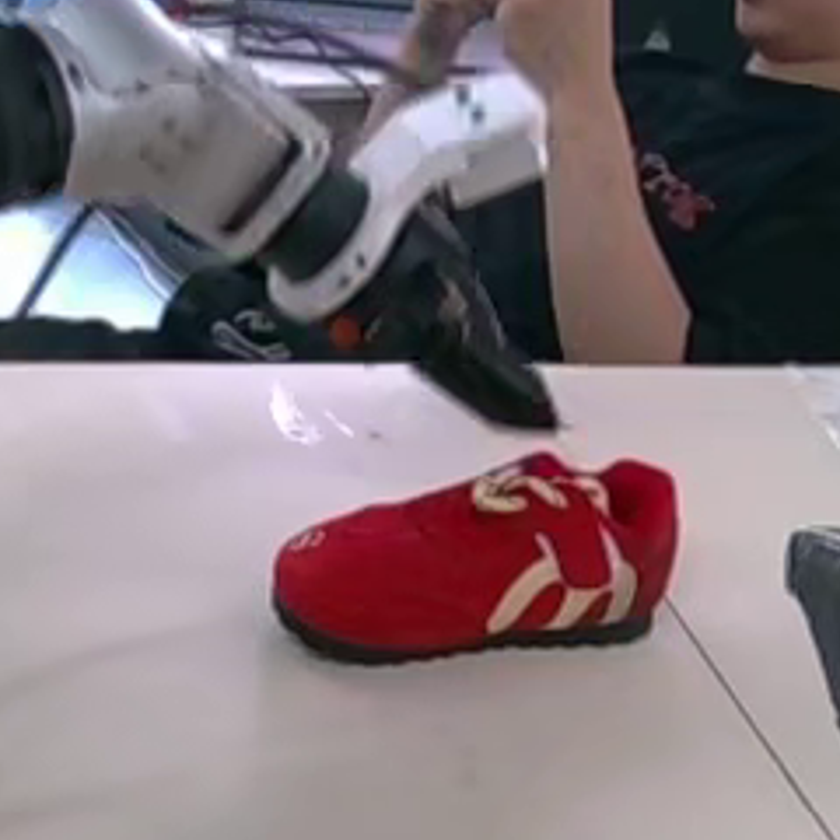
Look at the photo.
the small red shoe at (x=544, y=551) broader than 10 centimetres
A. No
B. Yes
A. No
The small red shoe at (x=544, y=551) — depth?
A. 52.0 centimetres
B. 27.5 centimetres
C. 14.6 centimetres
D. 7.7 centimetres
A. 52.0 centimetres
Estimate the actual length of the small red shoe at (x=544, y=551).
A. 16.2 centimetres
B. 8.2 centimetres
A. 16.2 centimetres
